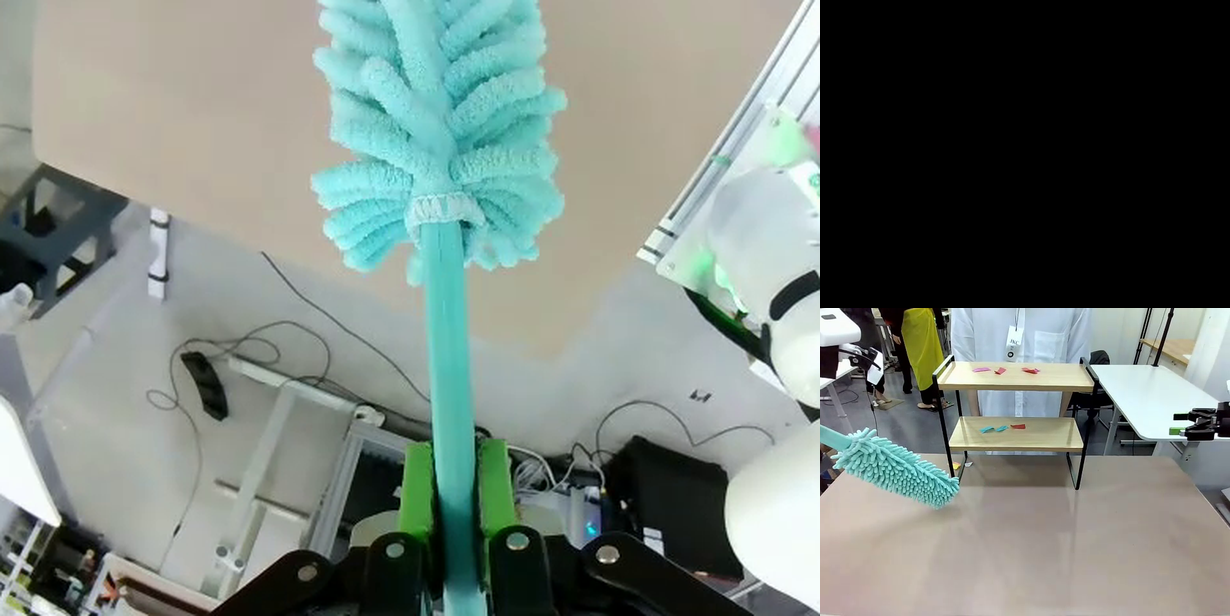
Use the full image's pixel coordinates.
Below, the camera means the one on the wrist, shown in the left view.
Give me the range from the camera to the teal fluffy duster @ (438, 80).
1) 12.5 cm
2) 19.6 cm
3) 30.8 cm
1
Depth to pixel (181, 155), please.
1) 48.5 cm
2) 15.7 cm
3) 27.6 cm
1
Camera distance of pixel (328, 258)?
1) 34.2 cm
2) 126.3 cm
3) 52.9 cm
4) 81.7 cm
3
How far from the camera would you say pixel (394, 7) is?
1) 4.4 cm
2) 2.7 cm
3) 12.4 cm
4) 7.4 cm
3
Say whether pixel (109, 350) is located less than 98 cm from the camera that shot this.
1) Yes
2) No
2
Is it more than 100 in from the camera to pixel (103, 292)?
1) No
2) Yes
1
